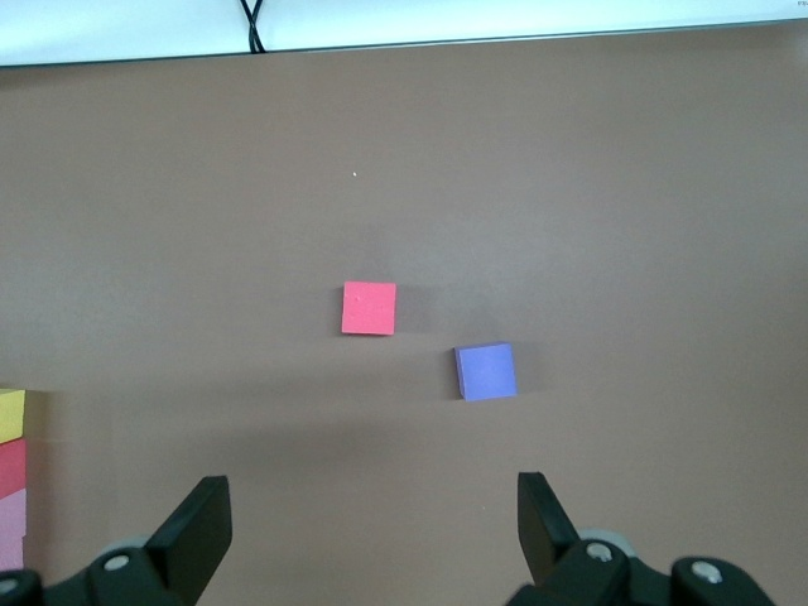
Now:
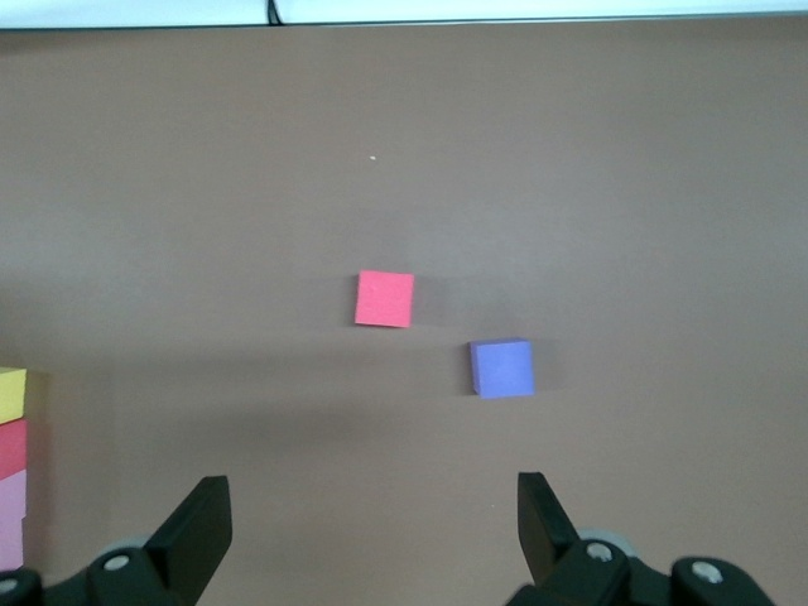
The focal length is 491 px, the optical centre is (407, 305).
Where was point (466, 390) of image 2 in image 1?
[452, 395]
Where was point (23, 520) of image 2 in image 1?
[23, 539]
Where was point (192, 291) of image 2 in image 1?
[184, 308]
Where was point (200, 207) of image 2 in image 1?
[190, 227]
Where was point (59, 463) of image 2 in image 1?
[58, 481]
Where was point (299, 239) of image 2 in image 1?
[286, 254]
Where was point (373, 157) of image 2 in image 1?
[354, 173]
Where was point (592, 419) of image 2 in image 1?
[577, 419]
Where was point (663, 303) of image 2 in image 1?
[640, 303]
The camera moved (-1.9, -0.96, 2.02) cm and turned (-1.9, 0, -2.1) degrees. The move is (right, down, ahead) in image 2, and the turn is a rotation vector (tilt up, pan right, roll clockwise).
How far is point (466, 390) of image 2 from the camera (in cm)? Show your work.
Same point in image 1: (452, 395)
Lens distortion: small
Without the rotation = (452, 395) rotated by (1.9, 0, 2.1) degrees = (449, 380)
Parallax in x = 449 - 466 = -17 px
Pixels from centre = 449 - 407 = 42 px
Depth = (focal length * move right - pixels from centre * move ahead) / parallax = (491 * (-1.9) - 42 * 2.02) / (-17) = (-932.9 - 84.84) / (-17) = -1017.74 / (-17) = 59.9 cm
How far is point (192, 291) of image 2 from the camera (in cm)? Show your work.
Same point in image 1: (184, 308)
Lens distortion: small
Without the rotation = (184, 308) rotated by (1.9, 0, 2.1) degrees = (184, 284)
Parallax in x = 184 - 192 = -8 px, too small to triangulate
Estimated depth ~ 59.5 cm
